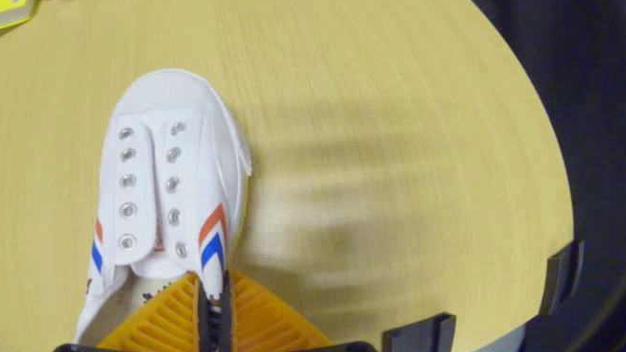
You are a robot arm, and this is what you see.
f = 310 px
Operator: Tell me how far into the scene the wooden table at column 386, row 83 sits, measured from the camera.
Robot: Estimated at 241 mm.
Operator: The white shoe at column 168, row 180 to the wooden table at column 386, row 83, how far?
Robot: That's roughly 192 mm.
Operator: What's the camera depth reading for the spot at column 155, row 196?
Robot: 135 mm from the camera.
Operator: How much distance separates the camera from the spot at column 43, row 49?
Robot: Roughly 248 mm from the viewpoint.
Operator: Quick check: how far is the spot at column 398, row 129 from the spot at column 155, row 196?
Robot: Roughly 178 mm in a straight line.
